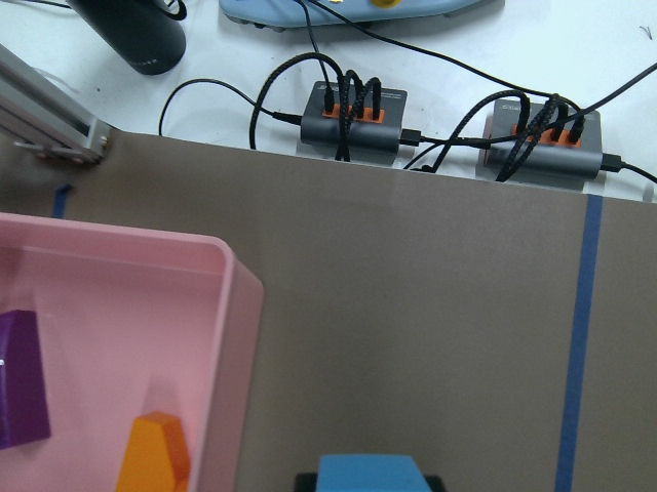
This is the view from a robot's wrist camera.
Give me the depth of the surface at (622, 438). Tell me briefly.
=> Close to 27.6 cm.
Find the depth of the surface at (145, 208). Tell me briefly.
=> About 32.9 cm from the camera.
I'm wondering how far the surface at (50, 272) is from the surface at (460, 133). Tell me briefly.
=> About 34.9 cm, straight-line.
which is nearer, the surface at (460, 133) or the surface at (268, 181)
Tell me briefly.
=> Looks like the surface at (268, 181).
